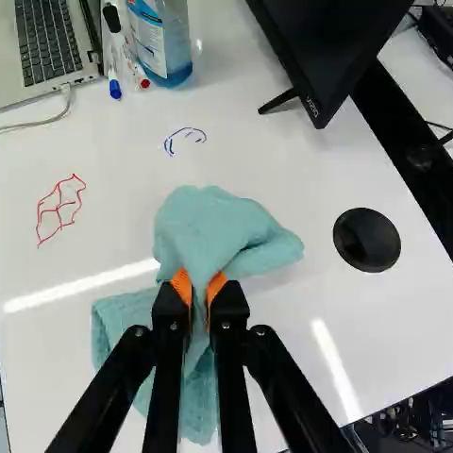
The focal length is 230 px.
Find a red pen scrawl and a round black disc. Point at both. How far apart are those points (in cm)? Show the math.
Red pen scrawl: pixel (58, 208), depth ≈ 32.9 cm
Round black disc: pixel (366, 241), depth ≈ 30.3 cm
Offset across the image ≈ 43.5 cm
Depth offset = 32.9 − 30.3 = 2.6 cm
Distance = √(offset across the image² + depth offset²) = √(43.5² + 2.6²) = 43.6 cm
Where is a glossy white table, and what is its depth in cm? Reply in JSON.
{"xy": [298, 326], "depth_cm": 27.7}
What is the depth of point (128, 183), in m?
0.336
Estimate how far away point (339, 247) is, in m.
0.302
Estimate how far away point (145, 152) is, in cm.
34.9
